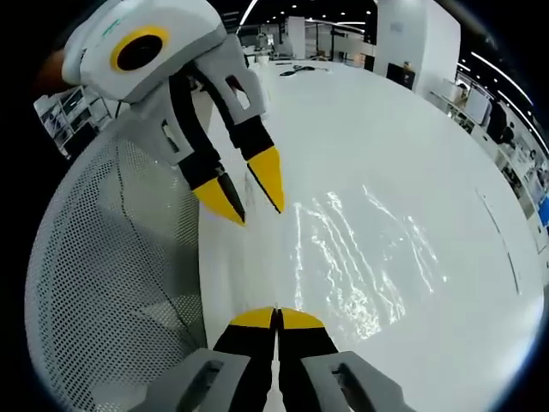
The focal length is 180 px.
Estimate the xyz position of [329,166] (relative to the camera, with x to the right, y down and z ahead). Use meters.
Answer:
(0.078, -0.077, 0.245)

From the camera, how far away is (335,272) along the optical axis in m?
0.163

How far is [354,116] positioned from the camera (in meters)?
0.347

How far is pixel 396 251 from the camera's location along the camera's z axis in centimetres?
16.9

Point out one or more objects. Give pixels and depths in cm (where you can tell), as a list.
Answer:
- white table (386,129): 31.9 cm
- clear plastic zip bag (360,257)

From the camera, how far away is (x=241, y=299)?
0.154 metres

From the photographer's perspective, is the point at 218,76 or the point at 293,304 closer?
the point at 218,76

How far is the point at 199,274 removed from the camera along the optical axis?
168 millimetres

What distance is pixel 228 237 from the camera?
19.1 centimetres

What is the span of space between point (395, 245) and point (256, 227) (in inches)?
6.33

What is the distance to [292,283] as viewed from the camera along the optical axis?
160mm

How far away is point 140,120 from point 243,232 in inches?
5.82

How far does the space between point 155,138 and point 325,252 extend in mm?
176

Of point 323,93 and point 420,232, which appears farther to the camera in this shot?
point 323,93

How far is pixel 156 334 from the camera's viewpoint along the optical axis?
11.5 centimetres

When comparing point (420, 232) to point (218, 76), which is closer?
point (218, 76)

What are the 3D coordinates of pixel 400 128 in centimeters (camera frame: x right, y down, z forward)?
(31.1, -23.0, 32.8)

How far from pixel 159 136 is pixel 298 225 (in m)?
0.156
